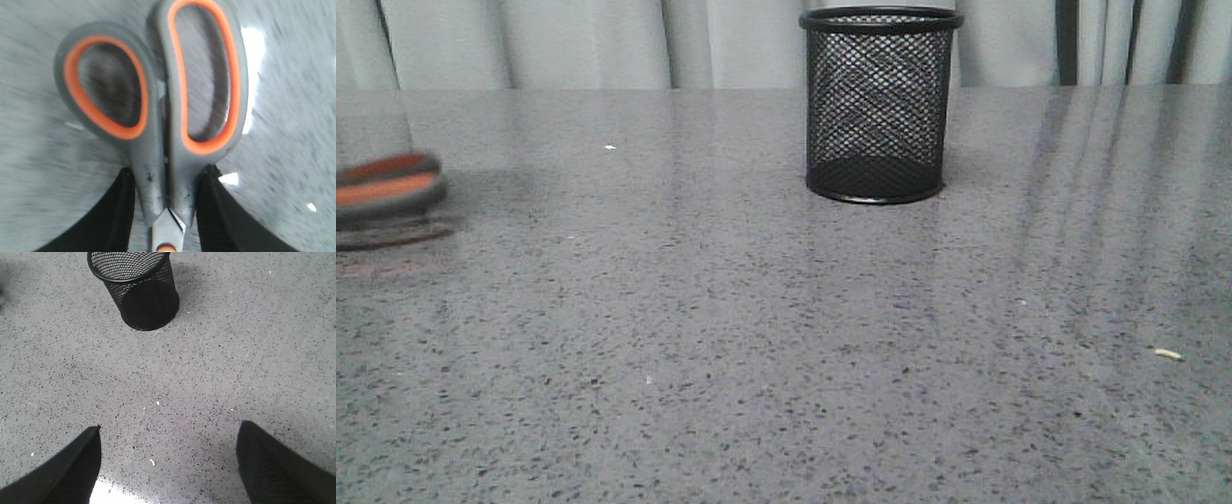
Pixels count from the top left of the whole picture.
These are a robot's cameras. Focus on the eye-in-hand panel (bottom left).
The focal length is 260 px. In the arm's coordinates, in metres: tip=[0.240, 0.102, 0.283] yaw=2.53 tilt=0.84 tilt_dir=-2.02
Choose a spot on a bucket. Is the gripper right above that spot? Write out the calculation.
Bucket: at (137, 289)
Going straight down, the gripper lands at: (201, 474)
Offset right in the picture ≈ -0.043 m
Offset up in the picture ≈ 0.173 m
Picture right, in the arm's axes = (cos(yaw), sin(yaw)) = (cos(2.53), sin(2.53)) = (-0.819, 0.574)
Picture up, in the arm's axes = (-sin(yaw), cos(yaw)) = (-0.574, -0.819)
Move = offset right × picture right + offset up × picture up = -0.043 × (-0.819, 0.574) + 0.173 × (-0.574, -0.819) = (-0.064, -0.166) m
Target = tip + move = (0.240, 0.102) + (-0.064, -0.166) = (0.176, -0.064) m
Distance to move = √((-0.064)² + (-0.166)²) = 0.178 m
Lined up (within 0.02 m)? 0.178 ≥ 0.02, so no
